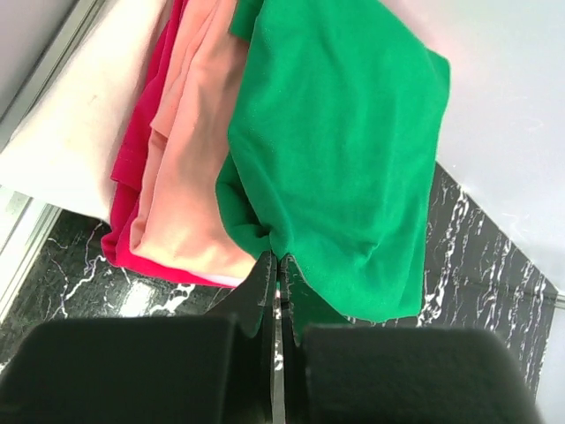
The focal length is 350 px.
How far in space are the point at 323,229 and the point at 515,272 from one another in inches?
27.87

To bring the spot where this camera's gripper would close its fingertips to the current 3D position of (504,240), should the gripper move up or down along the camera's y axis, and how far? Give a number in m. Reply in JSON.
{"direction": "down", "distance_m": 0.031}

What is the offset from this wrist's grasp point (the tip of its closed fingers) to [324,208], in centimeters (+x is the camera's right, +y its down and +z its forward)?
(2.6, -2.3, 5.8)

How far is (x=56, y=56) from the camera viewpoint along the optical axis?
22.4cm

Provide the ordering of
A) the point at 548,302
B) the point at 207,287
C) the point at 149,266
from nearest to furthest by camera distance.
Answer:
1. the point at 149,266
2. the point at 207,287
3. the point at 548,302

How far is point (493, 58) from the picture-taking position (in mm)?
307

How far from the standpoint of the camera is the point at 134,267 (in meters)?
0.221

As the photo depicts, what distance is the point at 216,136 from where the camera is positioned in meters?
0.213

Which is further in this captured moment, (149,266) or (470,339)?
(149,266)

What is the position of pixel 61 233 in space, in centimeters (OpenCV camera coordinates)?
(-15.8, 1.3, 24.2)

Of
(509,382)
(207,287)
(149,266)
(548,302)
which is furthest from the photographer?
(548,302)

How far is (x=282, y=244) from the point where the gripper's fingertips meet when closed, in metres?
0.008

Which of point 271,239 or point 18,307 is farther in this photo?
point 18,307

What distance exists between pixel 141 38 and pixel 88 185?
0.103 metres

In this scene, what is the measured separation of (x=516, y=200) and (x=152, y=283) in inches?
21.39

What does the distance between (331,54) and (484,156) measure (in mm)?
345

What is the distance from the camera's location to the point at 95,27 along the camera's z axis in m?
0.222

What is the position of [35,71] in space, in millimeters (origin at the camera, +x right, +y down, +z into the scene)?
(-161, -94, 221)

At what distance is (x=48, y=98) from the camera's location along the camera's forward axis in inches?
8.17

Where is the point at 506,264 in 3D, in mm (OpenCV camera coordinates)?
(453, 100, 693)

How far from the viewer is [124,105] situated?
0.740 feet

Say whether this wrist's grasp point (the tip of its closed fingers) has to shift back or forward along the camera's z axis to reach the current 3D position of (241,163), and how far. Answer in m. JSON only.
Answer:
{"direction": "forward", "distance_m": 0.023}

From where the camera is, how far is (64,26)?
0.224 meters

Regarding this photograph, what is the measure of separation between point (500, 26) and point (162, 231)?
30.4 cm

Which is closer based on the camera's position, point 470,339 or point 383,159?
point 470,339

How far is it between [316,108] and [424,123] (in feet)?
0.345

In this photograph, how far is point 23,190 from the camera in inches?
8.16
